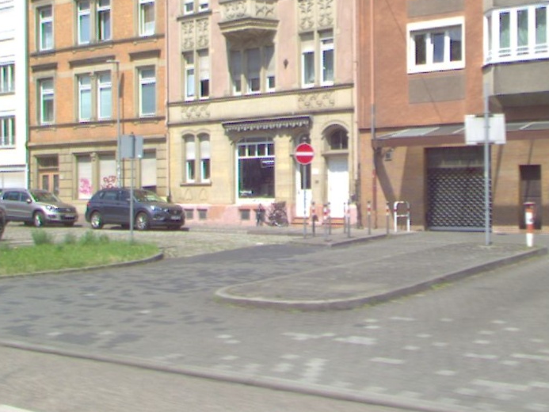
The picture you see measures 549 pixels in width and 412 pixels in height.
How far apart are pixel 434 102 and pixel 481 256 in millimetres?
11333

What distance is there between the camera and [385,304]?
1094 centimetres

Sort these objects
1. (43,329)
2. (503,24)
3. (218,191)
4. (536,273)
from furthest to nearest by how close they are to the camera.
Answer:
(218,191), (503,24), (536,273), (43,329)

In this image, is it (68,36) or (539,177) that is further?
(68,36)

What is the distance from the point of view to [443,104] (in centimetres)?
2655

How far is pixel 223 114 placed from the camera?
108 ft

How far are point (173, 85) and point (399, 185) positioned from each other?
1222 cm

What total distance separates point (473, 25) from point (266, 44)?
8.97m

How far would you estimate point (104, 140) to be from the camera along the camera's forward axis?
37.1 m

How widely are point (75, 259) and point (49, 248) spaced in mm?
2532

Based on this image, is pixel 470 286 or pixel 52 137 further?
pixel 52 137

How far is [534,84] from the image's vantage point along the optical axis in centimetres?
2414

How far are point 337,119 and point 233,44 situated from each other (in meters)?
6.26

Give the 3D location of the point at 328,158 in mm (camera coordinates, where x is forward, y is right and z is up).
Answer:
(29877, 2084, 1756)

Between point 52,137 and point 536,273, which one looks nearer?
point 536,273

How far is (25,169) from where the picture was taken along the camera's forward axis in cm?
4062

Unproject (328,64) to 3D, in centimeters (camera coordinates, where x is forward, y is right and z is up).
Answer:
(3019, 213, 531)

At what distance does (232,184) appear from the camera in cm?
3274

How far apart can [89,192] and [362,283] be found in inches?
1103

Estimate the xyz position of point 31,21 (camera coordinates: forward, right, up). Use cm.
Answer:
(4003, -1235, 904)

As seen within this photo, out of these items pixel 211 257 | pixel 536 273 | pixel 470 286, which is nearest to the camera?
pixel 470 286

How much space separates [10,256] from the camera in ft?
57.2

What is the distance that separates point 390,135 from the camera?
27.7 m
